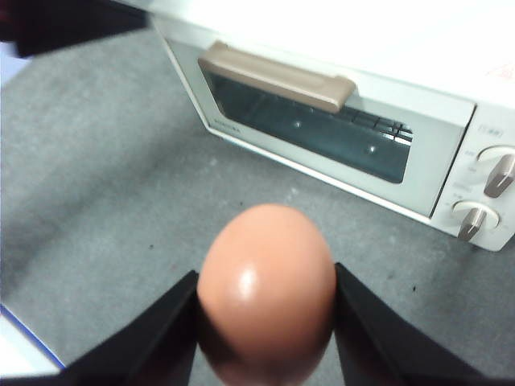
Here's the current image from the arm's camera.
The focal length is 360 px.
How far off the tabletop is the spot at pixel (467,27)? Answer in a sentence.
It's 205 mm up.
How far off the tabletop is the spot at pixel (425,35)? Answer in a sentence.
Its height is 205 mm.
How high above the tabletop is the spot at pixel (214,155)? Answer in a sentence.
Its height is 0 mm.
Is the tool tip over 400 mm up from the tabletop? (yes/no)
No
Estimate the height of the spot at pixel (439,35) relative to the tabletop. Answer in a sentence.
Its height is 205 mm.
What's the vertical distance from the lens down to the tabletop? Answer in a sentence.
The camera is at 385 mm.
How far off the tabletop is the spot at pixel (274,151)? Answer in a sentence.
It's 37 mm up.
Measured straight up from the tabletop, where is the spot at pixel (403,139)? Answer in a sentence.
Its height is 137 mm.
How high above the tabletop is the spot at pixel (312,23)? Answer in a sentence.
It's 205 mm up.
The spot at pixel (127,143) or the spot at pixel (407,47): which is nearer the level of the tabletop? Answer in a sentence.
The spot at pixel (127,143) is lower.
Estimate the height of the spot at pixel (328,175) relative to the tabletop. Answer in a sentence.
It's 35 mm up.
